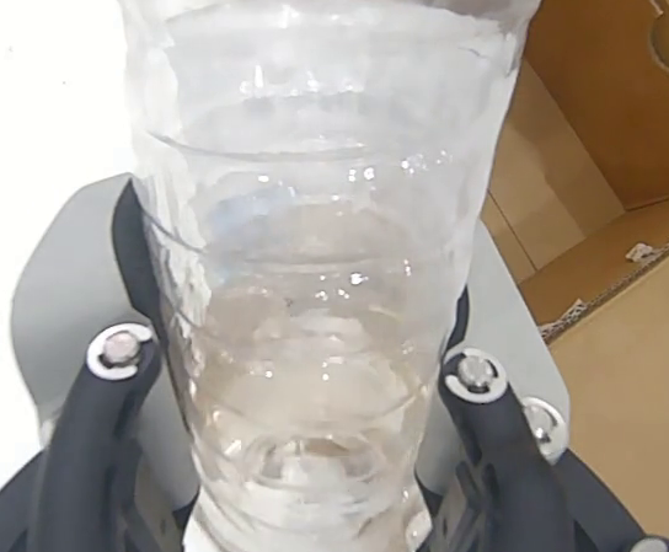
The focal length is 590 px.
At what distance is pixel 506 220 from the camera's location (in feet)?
1.797

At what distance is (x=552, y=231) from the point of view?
0.554 metres

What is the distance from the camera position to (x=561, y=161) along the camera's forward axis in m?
0.564

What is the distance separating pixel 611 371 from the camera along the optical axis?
0.354m

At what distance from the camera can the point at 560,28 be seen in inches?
20.16

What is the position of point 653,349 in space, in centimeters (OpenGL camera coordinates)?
(19.0, -4.4, -35.7)

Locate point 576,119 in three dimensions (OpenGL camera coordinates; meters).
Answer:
(0.232, 0.150, -0.561)

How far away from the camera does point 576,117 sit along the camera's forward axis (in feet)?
1.835

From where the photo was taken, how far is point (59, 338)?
98 millimetres

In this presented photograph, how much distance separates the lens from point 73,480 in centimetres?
7.5

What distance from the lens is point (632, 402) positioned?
341 mm

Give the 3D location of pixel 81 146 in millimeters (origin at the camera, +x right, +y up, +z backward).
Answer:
(-214, 109, -482)
